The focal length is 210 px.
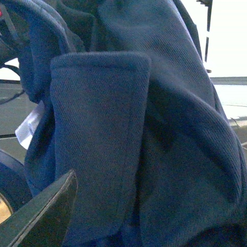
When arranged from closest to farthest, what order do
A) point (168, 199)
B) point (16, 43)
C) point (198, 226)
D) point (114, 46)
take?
point (198, 226) → point (168, 199) → point (114, 46) → point (16, 43)

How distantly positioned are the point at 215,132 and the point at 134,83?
4.5 centimetres

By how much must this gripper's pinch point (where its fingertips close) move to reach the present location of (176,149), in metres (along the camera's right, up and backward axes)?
(0.013, 0.010, -0.010)

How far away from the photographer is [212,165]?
9.2 centimetres

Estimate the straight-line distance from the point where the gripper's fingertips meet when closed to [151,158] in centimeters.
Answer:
1.8

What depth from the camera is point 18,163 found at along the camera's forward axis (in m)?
0.586

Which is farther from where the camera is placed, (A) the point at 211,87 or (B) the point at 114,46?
(B) the point at 114,46

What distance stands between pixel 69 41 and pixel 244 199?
129 mm

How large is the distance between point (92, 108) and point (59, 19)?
0.192 feet

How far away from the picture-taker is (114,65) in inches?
4.13

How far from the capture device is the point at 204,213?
8.7cm

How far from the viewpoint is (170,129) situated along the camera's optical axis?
11.1 cm

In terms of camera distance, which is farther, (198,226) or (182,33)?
(182,33)

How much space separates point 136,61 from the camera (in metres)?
0.100

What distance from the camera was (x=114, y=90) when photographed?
10.8 centimetres

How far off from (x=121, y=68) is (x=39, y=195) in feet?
0.224

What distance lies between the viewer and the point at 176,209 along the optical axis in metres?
0.101

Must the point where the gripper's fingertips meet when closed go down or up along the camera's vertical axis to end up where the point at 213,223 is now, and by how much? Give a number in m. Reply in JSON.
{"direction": "down", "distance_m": 0.019}

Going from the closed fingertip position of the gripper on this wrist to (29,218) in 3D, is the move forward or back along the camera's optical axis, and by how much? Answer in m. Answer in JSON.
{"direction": "back", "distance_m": 0.028}

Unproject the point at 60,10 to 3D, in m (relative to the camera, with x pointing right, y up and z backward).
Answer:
(-0.043, 0.079, -0.145)

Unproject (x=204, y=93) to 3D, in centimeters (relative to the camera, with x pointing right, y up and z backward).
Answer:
(4.2, 1.6, -10.3)

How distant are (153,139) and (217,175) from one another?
4.0 centimetres

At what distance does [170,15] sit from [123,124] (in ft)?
0.224

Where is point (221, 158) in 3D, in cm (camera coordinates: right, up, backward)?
(4.3, -1.5, -8.6)

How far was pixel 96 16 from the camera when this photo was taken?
0.484ft

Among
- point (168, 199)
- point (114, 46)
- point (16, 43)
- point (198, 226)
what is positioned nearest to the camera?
point (198, 226)

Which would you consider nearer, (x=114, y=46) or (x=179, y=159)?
(x=179, y=159)
